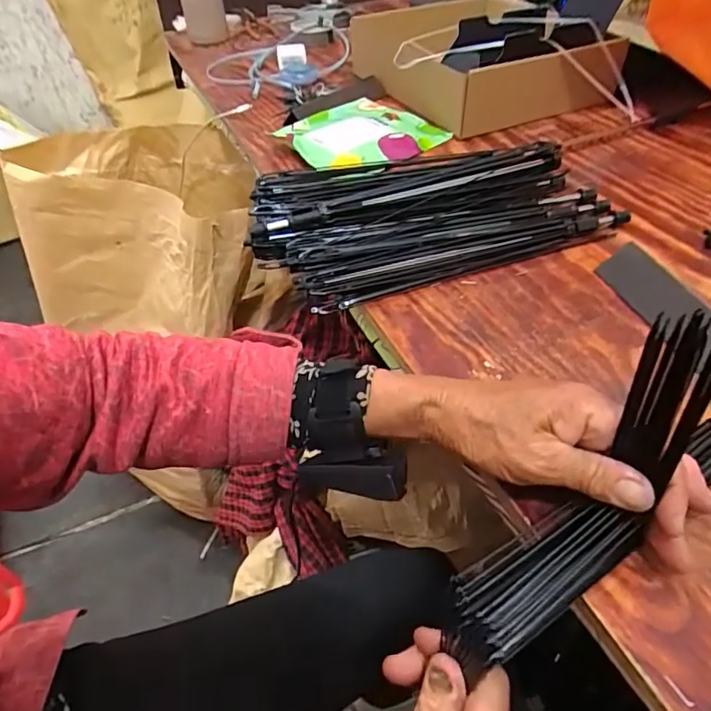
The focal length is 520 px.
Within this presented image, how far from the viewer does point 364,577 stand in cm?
49.9

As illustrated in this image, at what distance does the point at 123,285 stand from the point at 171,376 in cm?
59.6

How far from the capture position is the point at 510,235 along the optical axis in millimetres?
507

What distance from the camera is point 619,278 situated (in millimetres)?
474

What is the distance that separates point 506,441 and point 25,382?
25.0 centimetres

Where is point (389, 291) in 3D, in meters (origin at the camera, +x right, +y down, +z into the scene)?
(0.030, -0.057, 0.465)

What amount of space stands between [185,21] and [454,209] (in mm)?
1091

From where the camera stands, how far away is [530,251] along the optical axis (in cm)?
50.4

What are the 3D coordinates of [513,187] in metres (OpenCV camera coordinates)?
(0.164, -0.174, 0.540)

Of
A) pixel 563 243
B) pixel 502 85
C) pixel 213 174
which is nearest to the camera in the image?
pixel 563 243

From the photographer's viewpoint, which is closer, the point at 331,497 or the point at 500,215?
the point at 500,215

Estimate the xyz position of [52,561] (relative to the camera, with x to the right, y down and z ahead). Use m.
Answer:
(-0.657, 0.446, 1.129)

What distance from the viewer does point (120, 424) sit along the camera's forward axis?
0.31m

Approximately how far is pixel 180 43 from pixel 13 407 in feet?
4.01

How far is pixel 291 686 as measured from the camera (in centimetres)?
45.0

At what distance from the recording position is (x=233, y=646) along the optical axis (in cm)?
46.0

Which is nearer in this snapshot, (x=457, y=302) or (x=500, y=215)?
(x=457, y=302)

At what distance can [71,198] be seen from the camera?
73.4 centimetres

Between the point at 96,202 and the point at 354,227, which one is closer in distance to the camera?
the point at 354,227

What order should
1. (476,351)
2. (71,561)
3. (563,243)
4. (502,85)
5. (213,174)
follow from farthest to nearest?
(71,561), (213,174), (502,85), (563,243), (476,351)

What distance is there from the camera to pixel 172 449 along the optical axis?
0.32m

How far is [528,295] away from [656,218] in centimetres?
19.9

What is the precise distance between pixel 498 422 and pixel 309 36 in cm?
111.1
